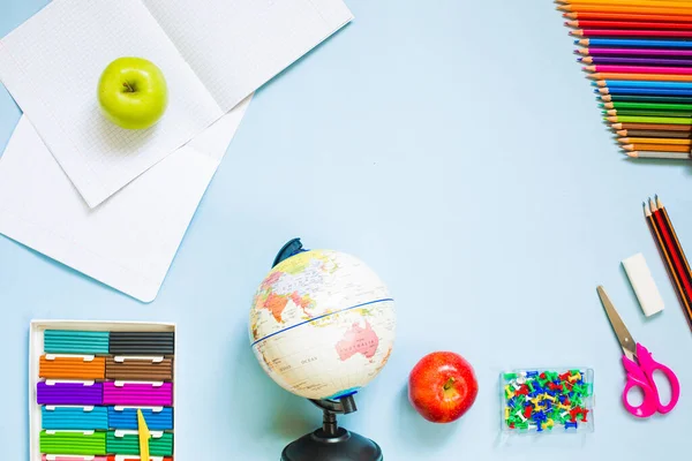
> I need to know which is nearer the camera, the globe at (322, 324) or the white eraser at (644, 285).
globe
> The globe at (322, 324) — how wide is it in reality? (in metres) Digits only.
0.132
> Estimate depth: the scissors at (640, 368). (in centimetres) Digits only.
117.9
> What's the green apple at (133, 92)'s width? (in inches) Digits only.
2.8
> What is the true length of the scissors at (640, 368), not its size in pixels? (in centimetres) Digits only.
14.5
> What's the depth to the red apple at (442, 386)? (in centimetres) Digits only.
110.1
